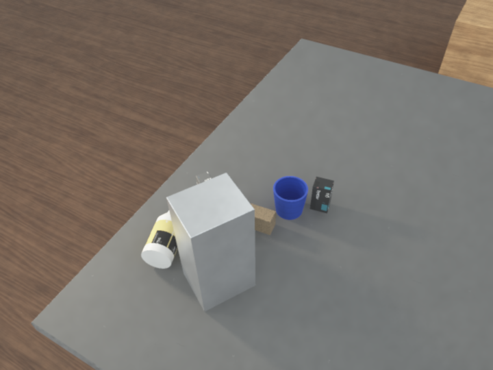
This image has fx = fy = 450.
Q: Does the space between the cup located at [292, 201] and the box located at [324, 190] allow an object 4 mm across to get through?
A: yes
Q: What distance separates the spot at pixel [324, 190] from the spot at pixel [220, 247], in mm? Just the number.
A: 285
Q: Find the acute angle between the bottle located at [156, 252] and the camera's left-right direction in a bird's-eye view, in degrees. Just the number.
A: 77
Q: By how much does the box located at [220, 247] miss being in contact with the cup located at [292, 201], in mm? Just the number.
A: 117
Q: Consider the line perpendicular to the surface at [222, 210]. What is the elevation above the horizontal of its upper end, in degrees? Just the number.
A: 90
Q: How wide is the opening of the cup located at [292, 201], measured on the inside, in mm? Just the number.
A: 60
